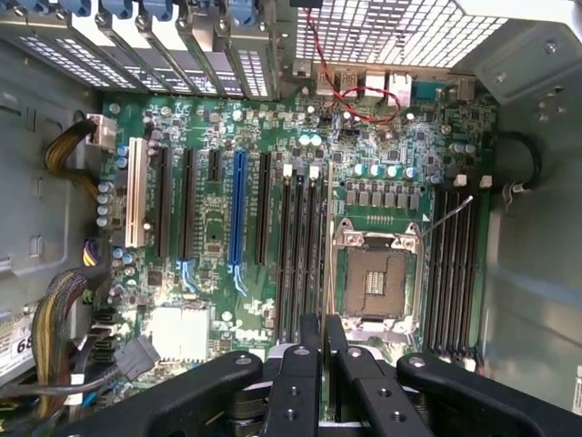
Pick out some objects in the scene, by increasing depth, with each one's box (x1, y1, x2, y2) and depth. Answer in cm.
1. multicolored cable bundle: [32, 269, 87, 420]; 21.1 cm
2. multicolored cable bundle: [45, 119, 98, 198]; 22.1 cm
3. red wire: [304, 9, 401, 123]; 22.8 cm
4. multicolored cable bundle: [83, 239, 101, 267]; 25.6 cm
5. white expansion slot: [125, 137, 148, 248]; 27.3 cm
6. black RAM slot: [154, 147, 173, 259]; 28.2 cm
7. blue expansion slot: [228, 150, 247, 268]; 28.3 cm
8. black expansion slot: [255, 152, 271, 266]; 28.3 cm
9. black expansion slot: [178, 149, 197, 260]; 28.4 cm
10. black expansion slot: [208, 149, 222, 182]; 28.5 cm
11. black RAM slot: [299, 180, 319, 317]; 29.1 cm
12. green motherboard: [95, 82, 497, 391]; 29.2 cm
13. black RAM slot: [275, 178, 291, 340]; 29.3 cm
14. black expansion slot: [424, 190, 478, 356]; 29.5 cm

